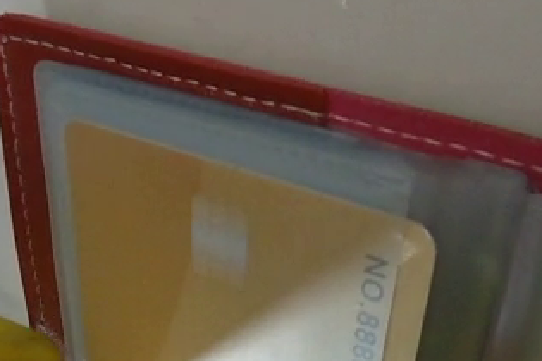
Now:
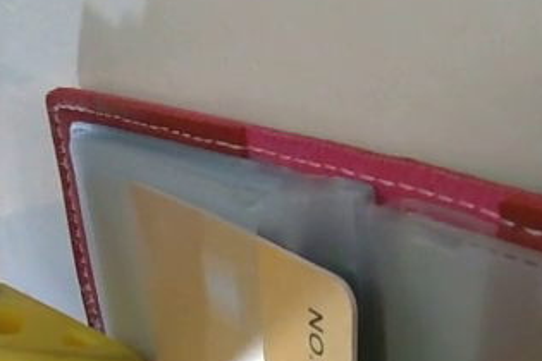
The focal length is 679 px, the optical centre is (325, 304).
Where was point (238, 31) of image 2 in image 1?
out of view
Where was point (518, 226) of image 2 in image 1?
out of view
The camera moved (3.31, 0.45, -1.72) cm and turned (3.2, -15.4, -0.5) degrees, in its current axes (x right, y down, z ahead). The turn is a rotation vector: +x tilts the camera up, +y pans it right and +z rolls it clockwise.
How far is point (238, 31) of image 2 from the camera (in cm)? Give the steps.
In image 1: out of view, so can't triangulate
Estimated depth ≈ 8.9 cm
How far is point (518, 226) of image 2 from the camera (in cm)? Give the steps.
In image 1: out of view, so can't triangulate
Estimated depth ≈ 6.6 cm
